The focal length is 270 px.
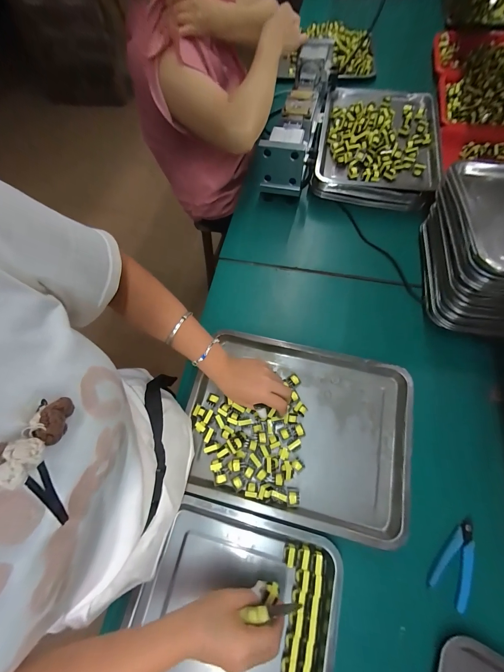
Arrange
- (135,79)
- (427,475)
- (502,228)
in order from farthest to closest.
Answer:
1. (135,79)
2. (502,228)
3. (427,475)

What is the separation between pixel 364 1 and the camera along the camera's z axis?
1.185 m

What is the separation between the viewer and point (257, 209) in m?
0.803

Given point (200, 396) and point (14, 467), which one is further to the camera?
point (200, 396)

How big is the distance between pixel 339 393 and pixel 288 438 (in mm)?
131

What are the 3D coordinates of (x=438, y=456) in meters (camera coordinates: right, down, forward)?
(0.375, 0.241, 0.548)

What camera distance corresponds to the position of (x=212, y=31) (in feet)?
2.139

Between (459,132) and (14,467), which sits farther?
(459,132)

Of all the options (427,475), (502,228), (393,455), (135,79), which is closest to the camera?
(393,455)

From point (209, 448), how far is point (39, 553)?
0.303 metres

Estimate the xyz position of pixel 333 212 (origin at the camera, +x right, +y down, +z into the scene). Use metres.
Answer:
(0.216, -0.328, 0.722)

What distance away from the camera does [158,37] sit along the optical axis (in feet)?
1.982

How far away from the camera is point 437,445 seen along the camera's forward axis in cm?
55.3

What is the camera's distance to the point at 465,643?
37.1 centimetres

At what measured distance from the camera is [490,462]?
0.499 metres

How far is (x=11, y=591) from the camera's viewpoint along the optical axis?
16.5 cm

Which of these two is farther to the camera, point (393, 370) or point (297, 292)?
point (297, 292)

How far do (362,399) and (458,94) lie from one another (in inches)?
37.18

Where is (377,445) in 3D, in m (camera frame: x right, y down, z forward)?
(0.221, 0.193, 0.482)

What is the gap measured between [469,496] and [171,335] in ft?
2.006

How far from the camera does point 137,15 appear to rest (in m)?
0.613

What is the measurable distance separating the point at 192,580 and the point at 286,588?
0.172 metres

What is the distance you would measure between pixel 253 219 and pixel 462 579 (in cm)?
91.4
